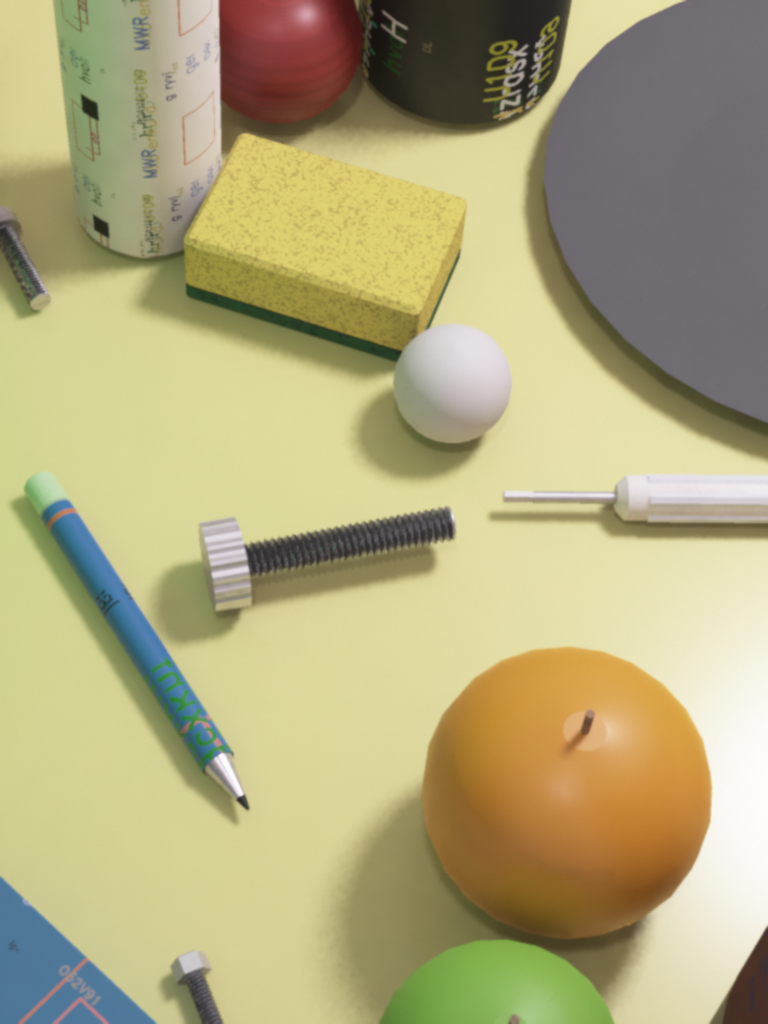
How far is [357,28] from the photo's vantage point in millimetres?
729

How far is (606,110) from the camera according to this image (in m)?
0.752

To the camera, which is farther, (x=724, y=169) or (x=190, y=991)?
(x=724, y=169)

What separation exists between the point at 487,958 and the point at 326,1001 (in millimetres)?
70

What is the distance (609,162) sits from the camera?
73.9 cm

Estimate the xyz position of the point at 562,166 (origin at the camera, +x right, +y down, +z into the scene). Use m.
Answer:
(0.066, -0.127, 0.733)

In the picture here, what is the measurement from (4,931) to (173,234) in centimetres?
26.9

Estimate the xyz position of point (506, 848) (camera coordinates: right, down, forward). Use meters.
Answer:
(0.033, 0.090, 0.535)

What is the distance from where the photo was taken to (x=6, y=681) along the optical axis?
0.621 meters

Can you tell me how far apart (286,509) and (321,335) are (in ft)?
0.236

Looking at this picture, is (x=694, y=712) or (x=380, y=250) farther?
(x=380, y=250)

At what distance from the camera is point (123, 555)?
0.648 metres

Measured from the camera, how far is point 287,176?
69.9 cm

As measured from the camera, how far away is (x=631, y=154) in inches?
29.26

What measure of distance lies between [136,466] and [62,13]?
0.487ft

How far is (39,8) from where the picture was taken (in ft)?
2.563

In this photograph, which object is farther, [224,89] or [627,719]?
[224,89]
